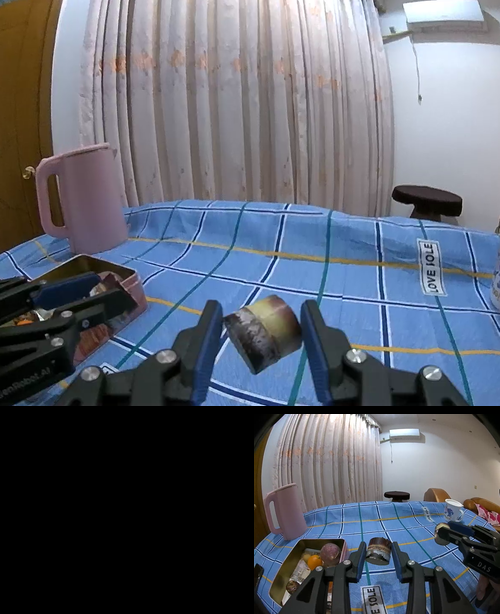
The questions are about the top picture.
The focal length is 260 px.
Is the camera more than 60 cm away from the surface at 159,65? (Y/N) Y
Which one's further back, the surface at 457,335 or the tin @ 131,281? The tin @ 131,281
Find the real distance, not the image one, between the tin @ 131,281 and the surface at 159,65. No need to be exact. 116 cm
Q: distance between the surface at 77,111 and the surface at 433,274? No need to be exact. 128 cm
